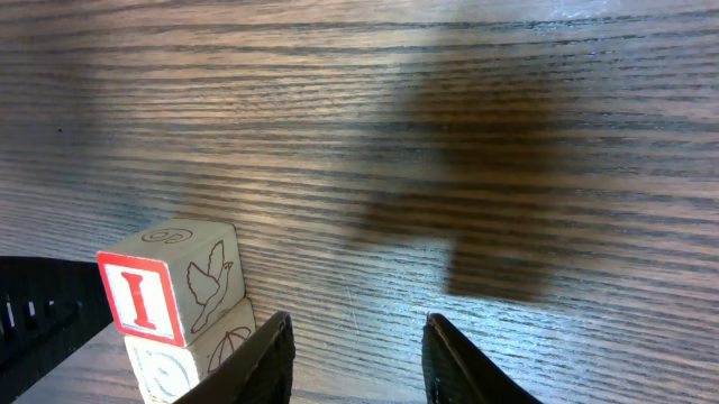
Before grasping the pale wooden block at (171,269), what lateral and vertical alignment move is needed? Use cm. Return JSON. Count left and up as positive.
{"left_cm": 5.3, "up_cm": 1.0}
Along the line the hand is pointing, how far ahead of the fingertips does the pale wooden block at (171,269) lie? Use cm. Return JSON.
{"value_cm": 1.4}
